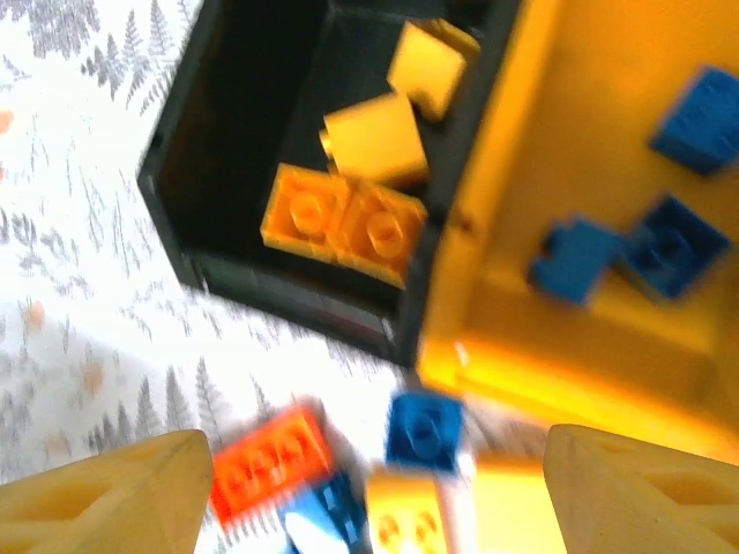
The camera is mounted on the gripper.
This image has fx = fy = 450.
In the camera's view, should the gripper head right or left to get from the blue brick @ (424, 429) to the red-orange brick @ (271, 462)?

left

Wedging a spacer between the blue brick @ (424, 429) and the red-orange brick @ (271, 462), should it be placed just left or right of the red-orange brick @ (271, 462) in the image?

right

